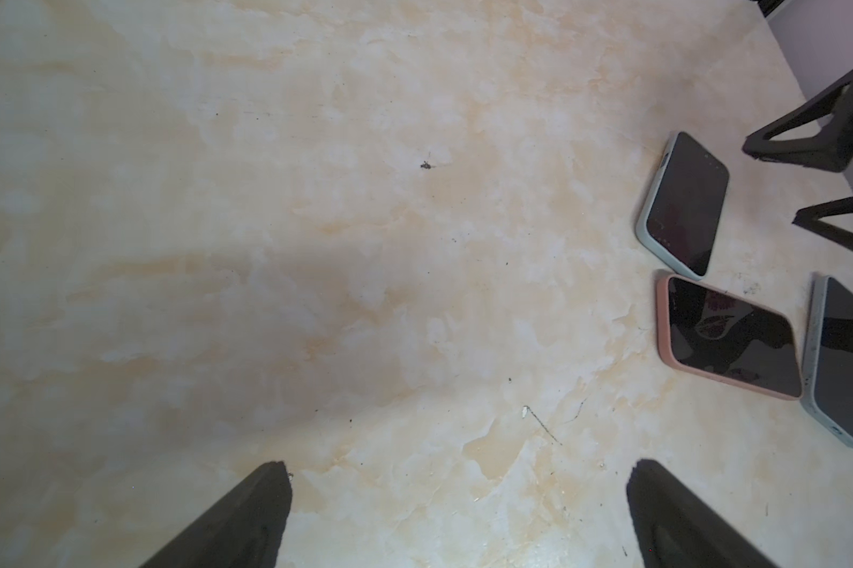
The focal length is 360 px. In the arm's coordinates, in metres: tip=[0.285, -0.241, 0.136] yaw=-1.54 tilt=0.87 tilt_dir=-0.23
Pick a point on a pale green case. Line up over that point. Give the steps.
Pale green case: pixel (686, 206)
Going straight down, the gripper lands at: (388, 454)
Gap right in the image: about 0.263 m
Gap up in the image: about 0.192 m
Image right, in the arm's axes = (cos(yaw), sin(yaw)) = (cos(-1.54), sin(-1.54)) = (0.031, -1.000)
Image up, in the arm's axes = (-sin(yaw), cos(yaw)) = (1.000, 0.031)
Move = gap right * image right + gap up * image up = 0.263 * (0.031, -1.000) + 0.192 * (1.000, 0.031) = (0.200, -0.257) m
New position = tip + move = (0.285, -0.241) + (0.200, -0.257) = (0.485, -0.498) m
Length of the move = sqrt(0.200^2 + (-0.257)^2) = 0.326 m
Lined up before moving (within 0.02 m)? 0.326 >= 0.02, so no
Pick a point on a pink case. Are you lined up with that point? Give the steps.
Pink case: pixel (730, 337)
Going straight down, the gripper lands at: (388, 454)
Gap right in the image: about 0.281 m
Gap up in the image: about 0.077 m
Image right, in the arm's axes = (cos(yaw), sin(yaw)) = (cos(-1.54), sin(-1.54)) = (0.031, -1.000)
Image up, in the arm's axes = (-sin(yaw), cos(yaw)) = (1.000, 0.031)
Move = gap right * image right + gap up * image up = 0.281 * (0.031, -1.000) + 0.077 * (1.000, 0.031) = (0.086, -0.279) m
New position = tip + move = (0.285, -0.241) + (0.086, -0.279) = (0.371, -0.520) m
Length of the move = sqrt(0.086^2 + (-0.279)^2) = 0.292 m
Lined up (within 0.02 m)? 0.292 >= 0.02, so no
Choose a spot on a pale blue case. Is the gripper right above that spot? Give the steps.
Pale blue case: pixel (844, 362)
Going straight down, the gripper lands at: (388, 454)
Gap right in the image: about 0.423 m
Gap up in the image: about 0.062 m
Image right, in the arm's axes = (cos(yaw), sin(yaw)) = (cos(-1.54), sin(-1.54)) = (0.031, -1.000)
Image up, in the arm's axes = (-sin(yaw), cos(yaw)) = (1.000, 0.031)
Move = gap right * image right + gap up * image up = 0.423 * (0.031, -1.000) + 0.062 * (1.000, 0.031) = (0.075, -0.421) m
New position = tip + move = (0.285, -0.241) + (0.075, -0.421) = (0.360, -0.662) m
Length of the move = sqrt(0.075^2 + (-0.421)^2) = 0.428 m
Lined up (within 0.02 m)? 0.428 >= 0.02, so no
